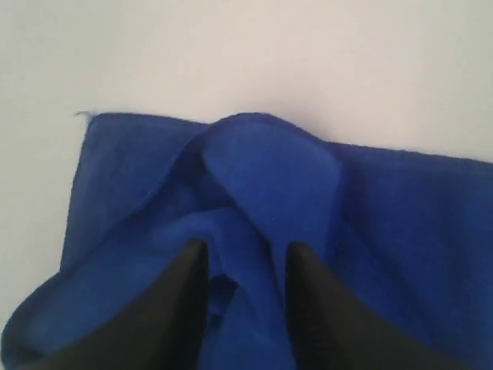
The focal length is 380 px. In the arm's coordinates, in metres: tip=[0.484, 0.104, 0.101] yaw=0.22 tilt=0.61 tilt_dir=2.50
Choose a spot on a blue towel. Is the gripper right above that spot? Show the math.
Blue towel: pixel (397, 221)
Spot straight below the gripper: (310, 245)
Offset right in the image ≈ 0.042 m
Offset up in the image ≈ 0.015 m
Image right, in the arm's axes = (cos(yaw), sin(yaw)) = (cos(0.22), sin(0.22)) = (0.976, 0.218)
Image up, in the arm's axes = (-sin(yaw), cos(yaw)) = (-0.218, 0.976)
Move = offset right × image right + offset up × image up = 0.042 × (0.976, 0.218) + 0.015 × (-0.218, 0.976) = (0.038, 0.024) m
Target = tip + move = (0.484, 0.104) + (0.038, 0.024) = (0.522, 0.128) m
Distance to move = √(0.038² + 0.024²) = 0.045 m
Lined up (within 0.02 m)? 0.045 ≥ 0.02, so no
